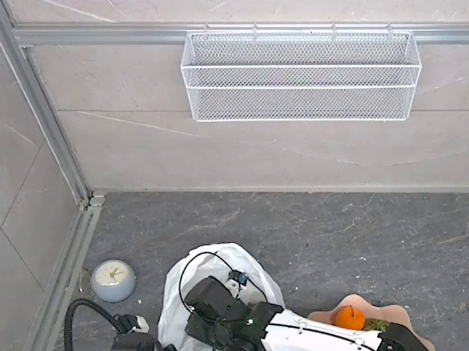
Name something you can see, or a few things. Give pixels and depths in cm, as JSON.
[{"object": "white wire mesh basket", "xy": [365, 83], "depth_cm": 95.1}, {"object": "small white round clock", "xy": [113, 280], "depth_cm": 100.9}]
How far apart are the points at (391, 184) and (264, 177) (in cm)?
32.7
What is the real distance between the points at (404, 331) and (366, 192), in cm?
65.8
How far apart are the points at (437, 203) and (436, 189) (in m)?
0.056
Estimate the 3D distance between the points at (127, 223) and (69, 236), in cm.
16.9
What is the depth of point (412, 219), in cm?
118.1
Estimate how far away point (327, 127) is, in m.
1.134
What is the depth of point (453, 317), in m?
1.007
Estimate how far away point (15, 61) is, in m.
0.950
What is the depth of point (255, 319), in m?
0.739
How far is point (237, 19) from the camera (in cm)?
92.0
